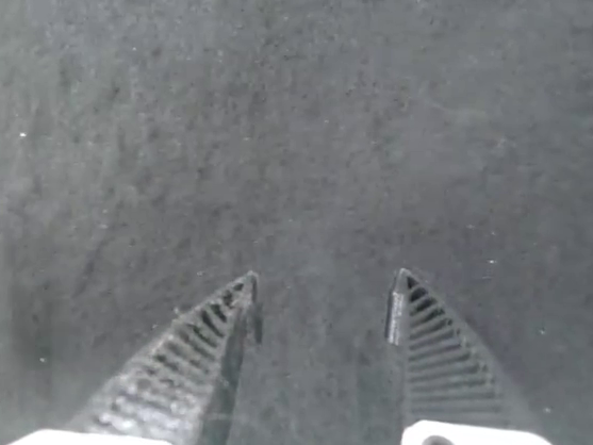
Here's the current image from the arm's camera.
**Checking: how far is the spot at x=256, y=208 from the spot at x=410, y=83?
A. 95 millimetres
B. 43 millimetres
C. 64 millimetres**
C

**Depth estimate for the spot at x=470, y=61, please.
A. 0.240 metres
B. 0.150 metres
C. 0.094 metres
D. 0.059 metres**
B

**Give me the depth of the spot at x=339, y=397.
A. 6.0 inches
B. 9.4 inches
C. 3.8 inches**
A

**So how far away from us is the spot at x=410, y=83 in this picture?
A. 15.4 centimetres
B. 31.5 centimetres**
A

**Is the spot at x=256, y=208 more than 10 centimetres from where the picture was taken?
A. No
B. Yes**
B

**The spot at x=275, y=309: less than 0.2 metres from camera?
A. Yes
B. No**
A

